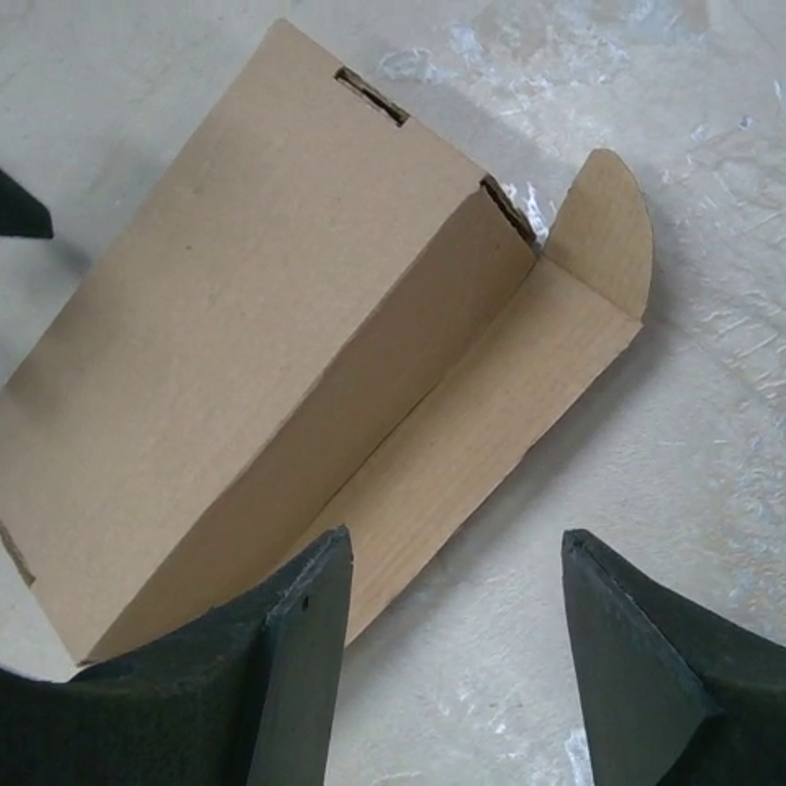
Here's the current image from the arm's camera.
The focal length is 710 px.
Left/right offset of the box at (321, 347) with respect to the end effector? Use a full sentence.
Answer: Relative to the jaws, the side-to-side position of the box is 36 millimetres to the left.
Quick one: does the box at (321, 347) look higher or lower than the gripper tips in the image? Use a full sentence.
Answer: In the image, the box at (321, 347) appears higher than the gripper tips.
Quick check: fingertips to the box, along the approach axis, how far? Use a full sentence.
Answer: The along-axis distance from the fingertips to the box works out to 67 millimetres.
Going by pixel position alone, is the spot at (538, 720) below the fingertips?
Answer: Yes.
